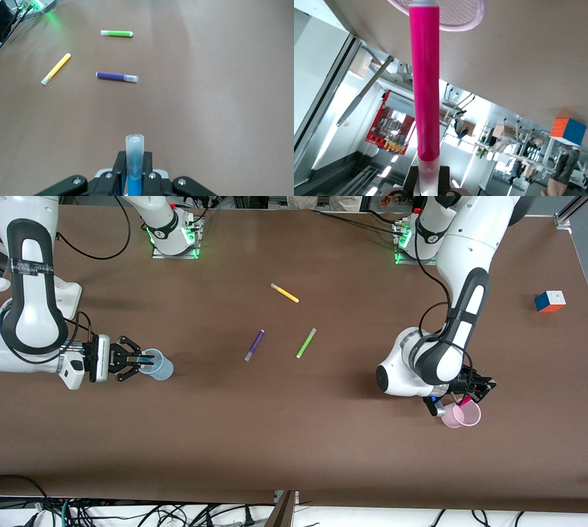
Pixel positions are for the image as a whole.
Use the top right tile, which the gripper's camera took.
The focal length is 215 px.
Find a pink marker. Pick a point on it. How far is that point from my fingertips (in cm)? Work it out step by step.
Where the fingertips would meet: at (428, 178), depth ≈ 16.4 cm
Pink marker: at (424, 84), depth ≈ 10.3 cm
Forward = object depth − fingertip depth = 10.3 − 16.4 = -6.1 cm
Right of the fingertips ≈ 0.2 cm
Down from the fingertips ≈ -6.9 cm
Straight-line distance = √(forward² + right² + down²) = √((-6.1)² + 0.2² + (-6.9)²) = 9.2 cm
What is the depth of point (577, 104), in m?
0.476
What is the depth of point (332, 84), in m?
0.813
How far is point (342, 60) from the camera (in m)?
0.816
